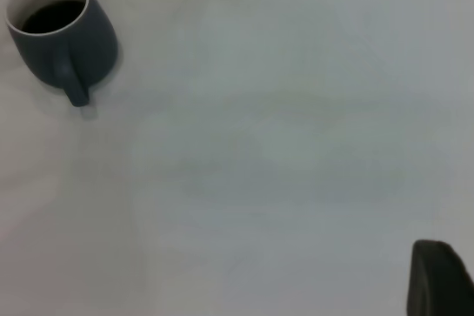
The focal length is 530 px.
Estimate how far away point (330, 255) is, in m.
0.476
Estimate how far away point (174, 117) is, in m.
0.544
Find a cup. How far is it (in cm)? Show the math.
Position in the image: (62, 37)
Endpoints: (25, 64), (103, 12)
Size in pixels = √((103 - 25)² + (64 - 12)²) = 94 px
Real size ≈ 9.2 cm
Depth = focal length × real size / size in pixels = 530 × 9.2 / 94 = 51.9 cm
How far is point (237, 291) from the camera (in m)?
0.458
